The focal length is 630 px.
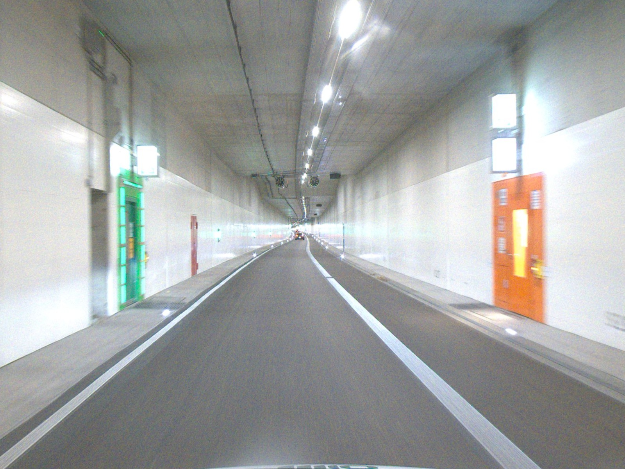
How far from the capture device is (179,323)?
1084 centimetres

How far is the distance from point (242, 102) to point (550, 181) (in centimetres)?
938

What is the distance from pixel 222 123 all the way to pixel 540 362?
14833 mm

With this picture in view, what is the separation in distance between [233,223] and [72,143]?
27455 millimetres

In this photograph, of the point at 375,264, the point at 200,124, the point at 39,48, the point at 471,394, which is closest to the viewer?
the point at 471,394

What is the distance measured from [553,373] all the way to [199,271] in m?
16.9

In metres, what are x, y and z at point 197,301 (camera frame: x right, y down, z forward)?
(-2.60, 1.45, 14.22)

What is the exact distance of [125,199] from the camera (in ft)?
39.9

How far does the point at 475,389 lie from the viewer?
644 centimetres

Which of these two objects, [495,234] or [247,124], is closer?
[495,234]

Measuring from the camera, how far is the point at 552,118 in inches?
412

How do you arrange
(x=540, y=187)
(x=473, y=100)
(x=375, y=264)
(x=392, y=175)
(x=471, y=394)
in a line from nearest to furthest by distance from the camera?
(x=471, y=394)
(x=540, y=187)
(x=473, y=100)
(x=392, y=175)
(x=375, y=264)

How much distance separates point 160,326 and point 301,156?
1908 centimetres

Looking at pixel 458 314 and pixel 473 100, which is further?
pixel 473 100

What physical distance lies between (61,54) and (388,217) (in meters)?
19.6

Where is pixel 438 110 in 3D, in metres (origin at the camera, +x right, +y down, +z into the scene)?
(3.57, -3.34, 17.98)

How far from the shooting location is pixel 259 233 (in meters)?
60.4

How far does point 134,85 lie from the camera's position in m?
13.0

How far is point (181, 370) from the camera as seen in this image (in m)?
7.12

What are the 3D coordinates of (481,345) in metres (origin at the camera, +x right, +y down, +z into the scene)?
(2.40, 1.49, 9.02)

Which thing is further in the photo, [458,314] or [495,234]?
[495,234]

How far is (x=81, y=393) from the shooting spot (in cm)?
601

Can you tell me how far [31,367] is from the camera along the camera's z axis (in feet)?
22.8
